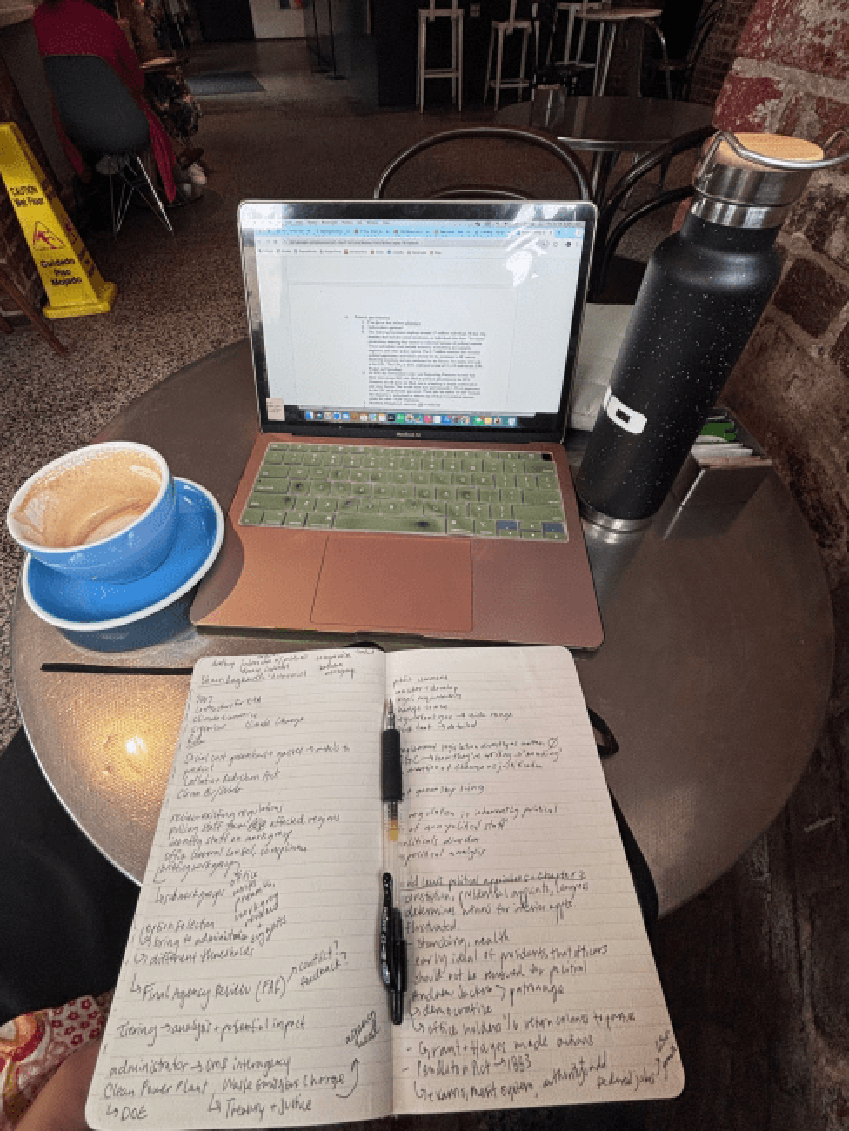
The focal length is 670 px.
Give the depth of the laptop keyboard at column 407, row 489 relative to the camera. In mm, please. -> Its depth is about 559 mm.
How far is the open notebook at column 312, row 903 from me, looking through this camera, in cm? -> 35.9 cm or so.
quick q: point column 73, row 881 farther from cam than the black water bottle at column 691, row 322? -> yes
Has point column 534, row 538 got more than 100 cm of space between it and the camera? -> no
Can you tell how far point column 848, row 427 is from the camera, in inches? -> Looks like 24.8 in.
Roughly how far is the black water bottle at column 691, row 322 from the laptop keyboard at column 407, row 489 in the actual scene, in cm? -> That's roughly 24.6 cm.
